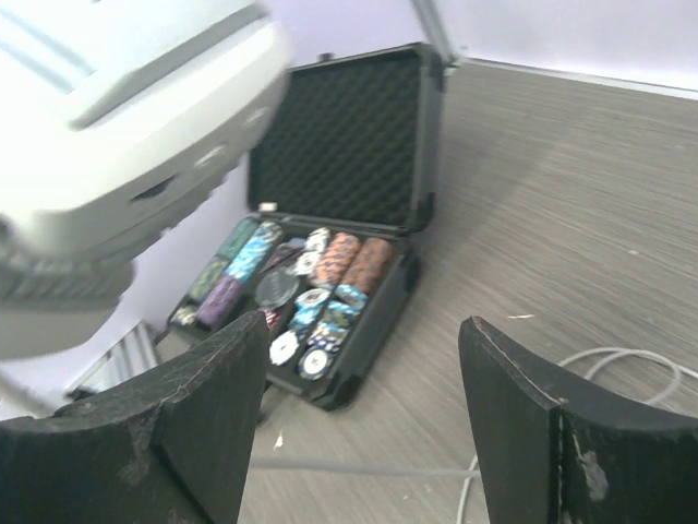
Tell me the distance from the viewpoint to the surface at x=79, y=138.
10.6 cm

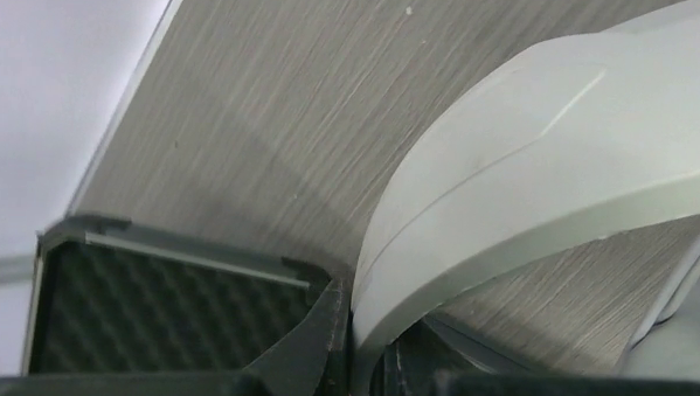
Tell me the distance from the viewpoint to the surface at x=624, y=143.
6.9 cm

